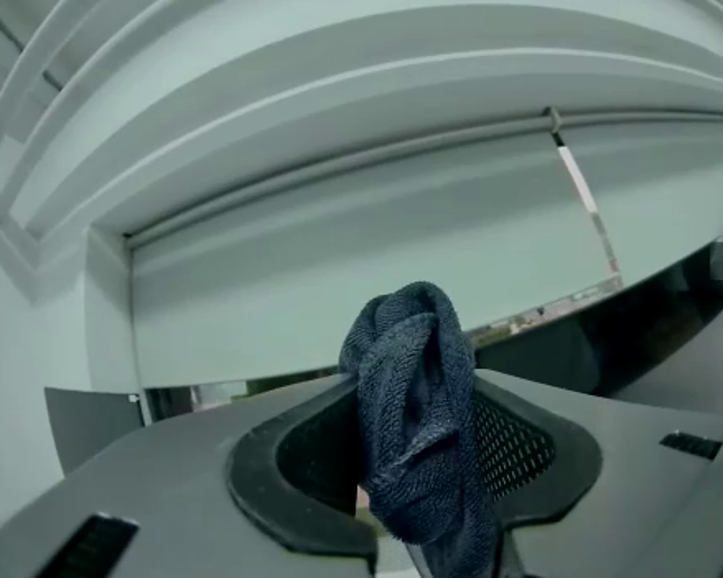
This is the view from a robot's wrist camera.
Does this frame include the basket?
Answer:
No
